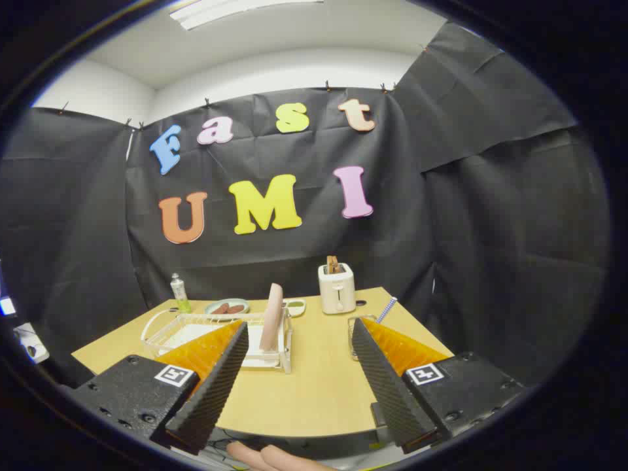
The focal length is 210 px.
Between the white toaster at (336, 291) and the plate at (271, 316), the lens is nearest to the plate.
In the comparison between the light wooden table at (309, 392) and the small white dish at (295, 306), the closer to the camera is the light wooden table.
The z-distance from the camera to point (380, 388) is seventy-five millimetres.
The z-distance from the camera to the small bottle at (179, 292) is seven hundred twenty-one millimetres.
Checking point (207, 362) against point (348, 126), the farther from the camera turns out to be point (348, 126).
